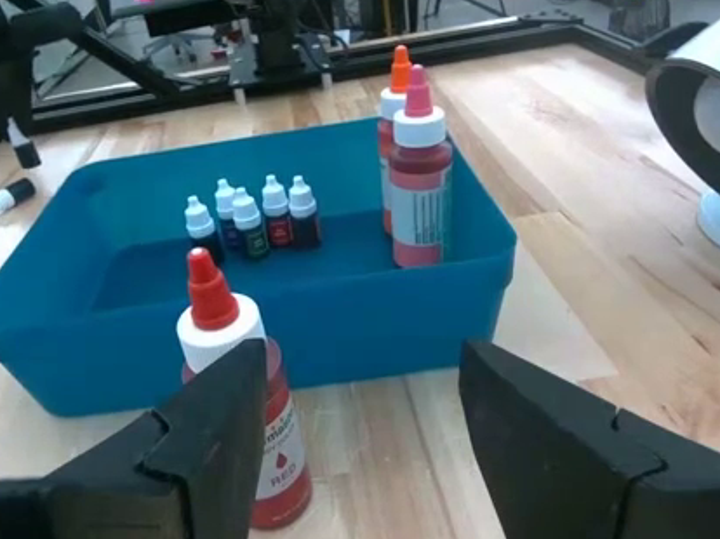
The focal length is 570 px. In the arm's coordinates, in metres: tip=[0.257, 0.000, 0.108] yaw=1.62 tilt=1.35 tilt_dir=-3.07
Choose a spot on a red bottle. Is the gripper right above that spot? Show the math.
Red bottle: pixel (282, 465)
Going straight down, the gripper lands: below the image
Gap right in the image ≈ -0.031 m
Gap up in the image ≈ 0.051 m
Image right, in the arm's axes = (cos(yaw), sin(yaw)) = (cos(1.62), sin(1.62)) = (-0.049, 0.999)
Image up, in the arm's axes = (-sin(yaw), cos(yaw)) = (-0.999, -0.049)
Move = gap right · image right + gap up · image up = -0.031 · (-0.049, 0.999) + 0.051 · (-0.999, -0.049) = (-0.049, -0.033) m
Target = tip + move = (0.257, 0.000) + (-0.049, -0.033) = (0.208, -0.033) m
Length of the move = √((-0.049)² + (-0.033)²) = 0.059 m
Lined up (within 0.02 m)? 0.059 ≥ 0.02, so no
